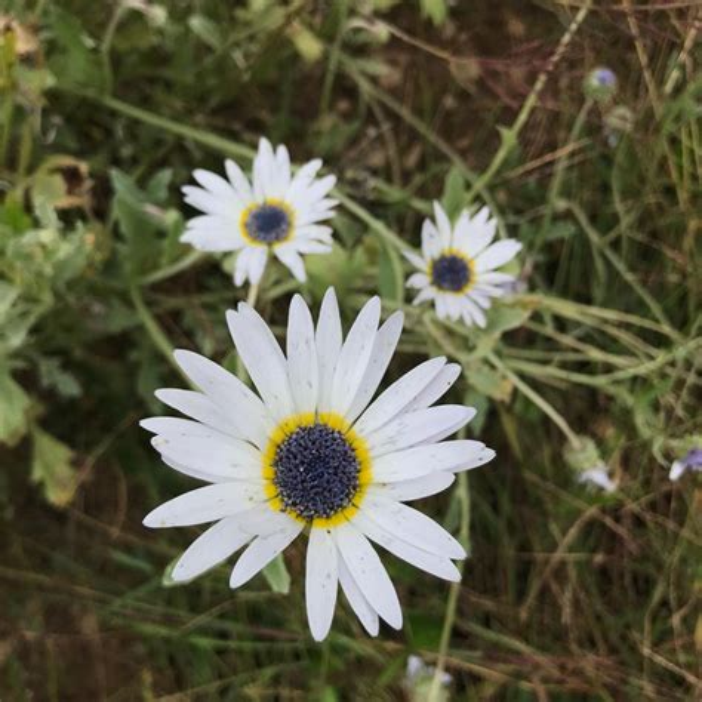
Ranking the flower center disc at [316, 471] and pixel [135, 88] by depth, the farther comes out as pixel [135, 88].
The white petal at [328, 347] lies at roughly 240 millimetres from the camera.
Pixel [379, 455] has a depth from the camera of 248 millimetres.
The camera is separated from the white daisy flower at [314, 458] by 249 millimetres.
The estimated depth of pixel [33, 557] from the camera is 371 millimetres.
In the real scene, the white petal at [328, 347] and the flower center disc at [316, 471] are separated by 24 millimetres, point to point.
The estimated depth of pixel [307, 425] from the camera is 252 millimetres.
